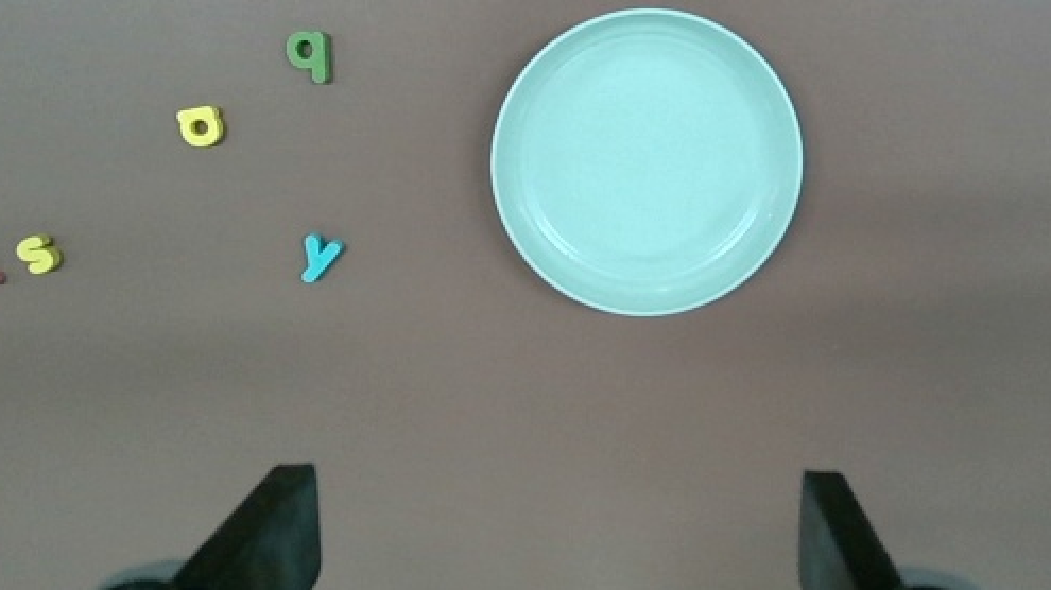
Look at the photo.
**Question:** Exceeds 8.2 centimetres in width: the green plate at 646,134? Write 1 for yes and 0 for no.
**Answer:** 1

